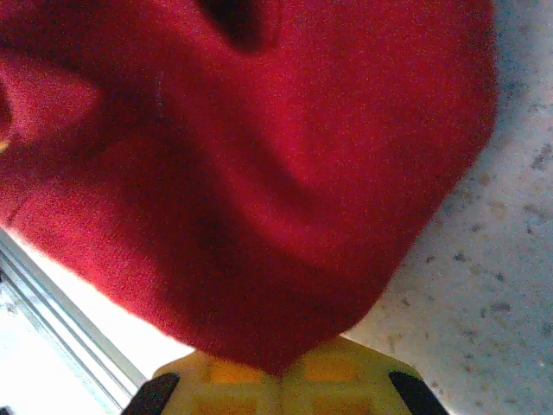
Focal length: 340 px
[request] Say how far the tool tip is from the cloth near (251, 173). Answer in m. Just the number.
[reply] 0.045
